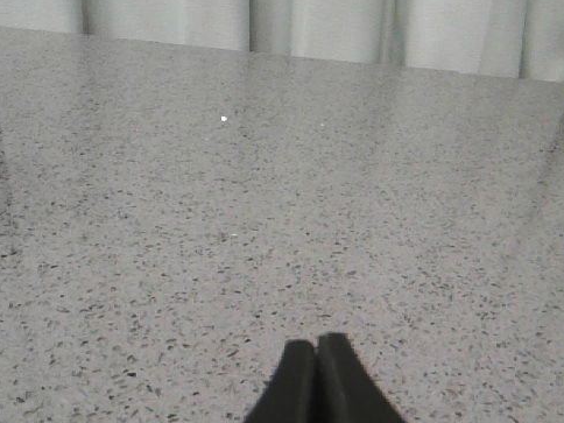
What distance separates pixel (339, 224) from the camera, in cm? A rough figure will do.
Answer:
Approximately 30cm.
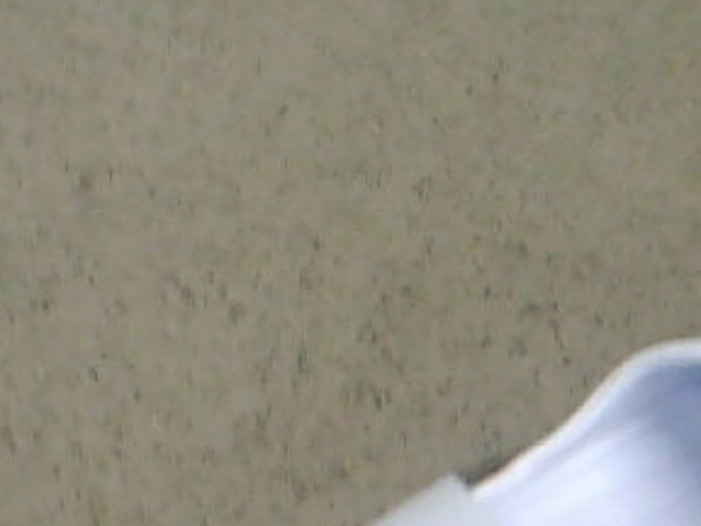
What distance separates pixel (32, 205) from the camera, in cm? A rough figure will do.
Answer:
Approximately 37cm.
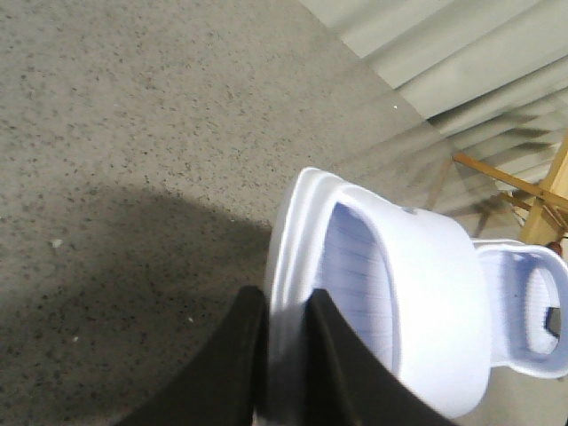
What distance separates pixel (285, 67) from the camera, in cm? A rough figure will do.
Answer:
Approximately 44cm.
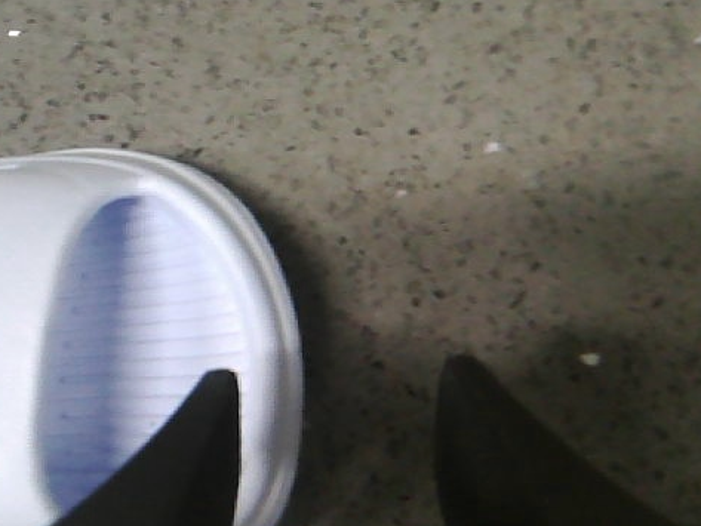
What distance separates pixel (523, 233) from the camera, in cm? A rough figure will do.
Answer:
Approximately 16cm.
